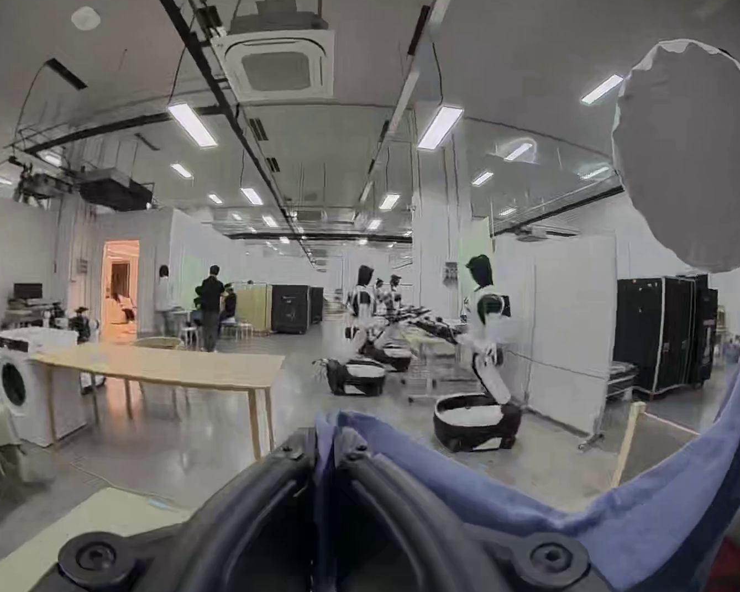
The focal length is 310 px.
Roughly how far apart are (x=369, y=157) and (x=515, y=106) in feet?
13.146

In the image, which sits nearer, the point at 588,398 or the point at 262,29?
the point at 262,29

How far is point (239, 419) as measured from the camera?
269.3cm

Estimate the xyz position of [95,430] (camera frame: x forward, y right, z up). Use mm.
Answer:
(1763, -2231, -1157)

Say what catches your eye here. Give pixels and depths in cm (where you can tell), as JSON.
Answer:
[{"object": "washing machine", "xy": [22, 384]}, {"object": "long wooden table", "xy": [159, 366], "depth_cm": 159.9}, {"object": "table stand white partition walls", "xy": [567, 321], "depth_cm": 259.5}, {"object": "polished grey floor", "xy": [193, 448], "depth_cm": 197.5}]

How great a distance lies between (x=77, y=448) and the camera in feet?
4.689

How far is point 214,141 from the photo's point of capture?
12.300ft

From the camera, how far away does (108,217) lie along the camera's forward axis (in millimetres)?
5430

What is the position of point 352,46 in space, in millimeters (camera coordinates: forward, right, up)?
(3962, -129, 3944)

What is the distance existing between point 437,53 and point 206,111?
3.743 m

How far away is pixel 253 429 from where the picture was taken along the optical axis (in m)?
1.569

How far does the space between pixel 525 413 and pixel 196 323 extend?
5694 mm

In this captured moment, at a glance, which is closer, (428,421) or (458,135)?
(428,421)

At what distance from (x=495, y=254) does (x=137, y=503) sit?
13.277ft

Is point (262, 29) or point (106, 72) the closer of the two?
point (262, 29)

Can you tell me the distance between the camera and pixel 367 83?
4.987m

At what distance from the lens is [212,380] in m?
1.497

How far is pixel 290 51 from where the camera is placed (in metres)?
2.073
